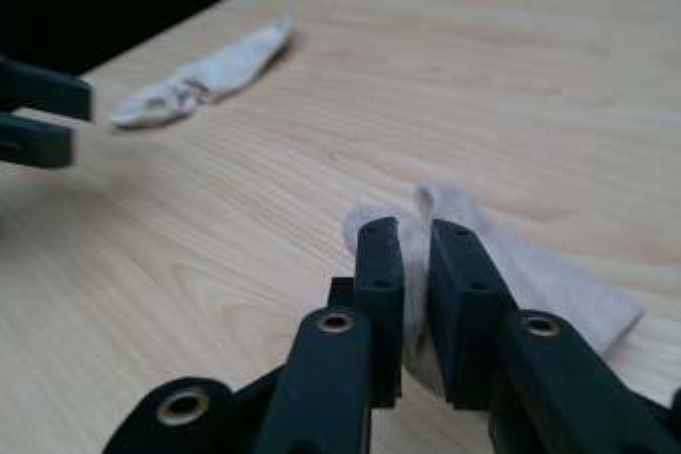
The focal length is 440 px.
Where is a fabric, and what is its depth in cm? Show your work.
Pixel: (225, 73)
Opposite edges: (119, 126), (285, 41)
Span in pixels = sqrt((285 - 119)^2 + (126 - 41)^2) = 186 px
Real span: about 14.9 cm
Depth = focal length * real span / span in pixels = 440 * 14.9 / 186 = 35.2 cm
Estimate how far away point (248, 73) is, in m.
0.36
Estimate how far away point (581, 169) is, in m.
0.22
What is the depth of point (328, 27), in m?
0.41
